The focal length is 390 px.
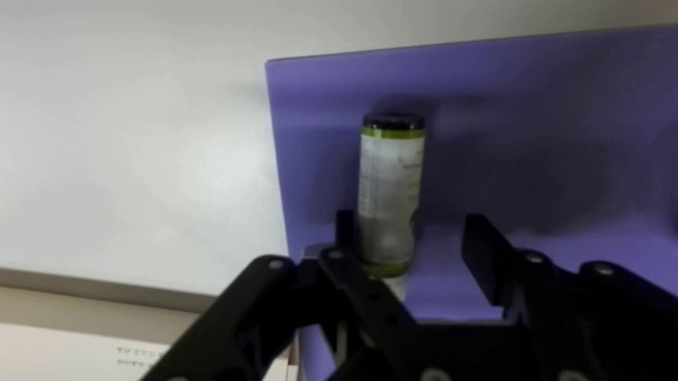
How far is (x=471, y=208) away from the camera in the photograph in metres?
0.172

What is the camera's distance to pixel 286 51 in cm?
15.5

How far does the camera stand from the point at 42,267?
0.626 ft

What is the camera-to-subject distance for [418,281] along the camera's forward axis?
7.24 inches

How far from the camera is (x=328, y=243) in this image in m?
0.178

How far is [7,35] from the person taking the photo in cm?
15.7

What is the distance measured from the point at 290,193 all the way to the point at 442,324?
9.6 cm

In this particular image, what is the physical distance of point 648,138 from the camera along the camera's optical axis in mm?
159

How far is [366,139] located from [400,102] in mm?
26

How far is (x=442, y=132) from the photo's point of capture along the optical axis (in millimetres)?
162

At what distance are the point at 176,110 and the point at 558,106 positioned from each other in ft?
0.515

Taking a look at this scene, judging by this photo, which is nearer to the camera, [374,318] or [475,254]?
[374,318]

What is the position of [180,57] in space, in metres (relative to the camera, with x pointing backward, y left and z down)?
(-0.157, 0.065, -0.055)

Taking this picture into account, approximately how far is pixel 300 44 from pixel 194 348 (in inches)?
4.61

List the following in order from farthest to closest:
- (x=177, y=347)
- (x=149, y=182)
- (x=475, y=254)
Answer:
(x=149, y=182) → (x=475, y=254) → (x=177, y=347)

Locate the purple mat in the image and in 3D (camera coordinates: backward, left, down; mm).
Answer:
(328, 95), at (-159, 5, -40)

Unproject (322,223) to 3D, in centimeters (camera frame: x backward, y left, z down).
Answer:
(-17.7, 0.9, 1.4)

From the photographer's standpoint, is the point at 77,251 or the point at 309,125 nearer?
the point at 309,125
